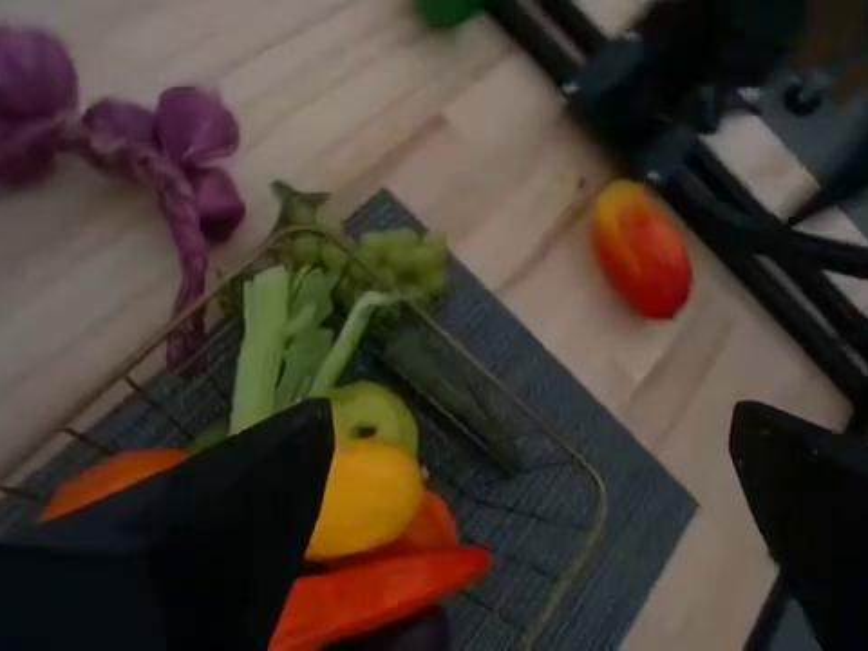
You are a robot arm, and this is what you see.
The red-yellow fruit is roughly 6.9 cm across.
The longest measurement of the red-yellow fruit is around 11.8 cm.
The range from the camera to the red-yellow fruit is 46.5 cm.
